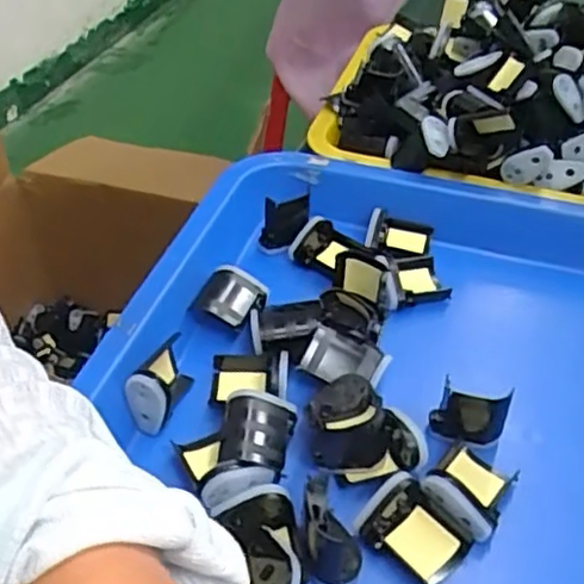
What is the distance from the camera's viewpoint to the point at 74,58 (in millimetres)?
2291

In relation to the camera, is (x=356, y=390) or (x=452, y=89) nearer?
(x=356, y=390)

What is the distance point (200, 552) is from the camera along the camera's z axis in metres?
0.249

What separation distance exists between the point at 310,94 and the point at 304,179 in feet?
2.617

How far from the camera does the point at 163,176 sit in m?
1.237

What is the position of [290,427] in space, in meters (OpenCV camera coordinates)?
(-0.001, 0.067, 0.370)

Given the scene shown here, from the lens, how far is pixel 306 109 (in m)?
1.277

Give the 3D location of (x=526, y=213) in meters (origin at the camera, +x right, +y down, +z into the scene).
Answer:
(0.152, -0.051, 0.474)

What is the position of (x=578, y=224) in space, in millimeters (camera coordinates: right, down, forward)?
(184, -43, 470)

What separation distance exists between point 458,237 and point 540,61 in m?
0.149

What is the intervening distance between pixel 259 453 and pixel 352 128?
0.287m

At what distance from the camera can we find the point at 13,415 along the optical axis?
273 mm

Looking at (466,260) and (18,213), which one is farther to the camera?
(18,213)

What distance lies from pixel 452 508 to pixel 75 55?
2266 mm

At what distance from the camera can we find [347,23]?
1.156m

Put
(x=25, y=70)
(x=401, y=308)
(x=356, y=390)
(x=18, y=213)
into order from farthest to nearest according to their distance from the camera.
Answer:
(x=25, y=70), (x=18, y=213), (x=401, y=308), (x=356, y=390)

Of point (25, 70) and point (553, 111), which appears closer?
point (553, 111)

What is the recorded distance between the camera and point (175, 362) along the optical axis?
0.404m

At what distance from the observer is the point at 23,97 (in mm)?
2097

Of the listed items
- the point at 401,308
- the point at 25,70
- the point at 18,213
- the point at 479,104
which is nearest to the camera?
the point at 401,308

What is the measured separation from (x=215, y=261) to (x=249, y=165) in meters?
0.079

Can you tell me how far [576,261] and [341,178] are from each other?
0.163 meters

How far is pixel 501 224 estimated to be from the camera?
47.8 centimetres
